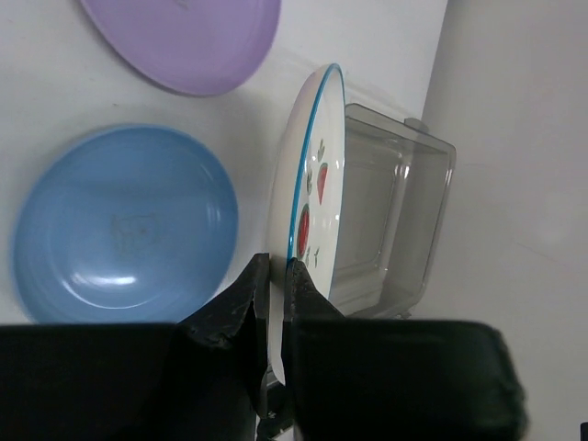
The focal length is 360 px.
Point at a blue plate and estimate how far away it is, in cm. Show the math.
Position in the image: (125, 234)
Edge pixels: (17, 224), (237, 223)
Size in pixels = √((237 − 17)² + (224 − 223)²) = 220 px
Actual size ≈ 18.8 cm
Distance = focal length × actual size / size in pixels = 360 × 18.8 / 220 = 30.8 cm
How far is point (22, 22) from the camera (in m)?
0.231
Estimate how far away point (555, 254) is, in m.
0.630
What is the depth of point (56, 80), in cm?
25.2
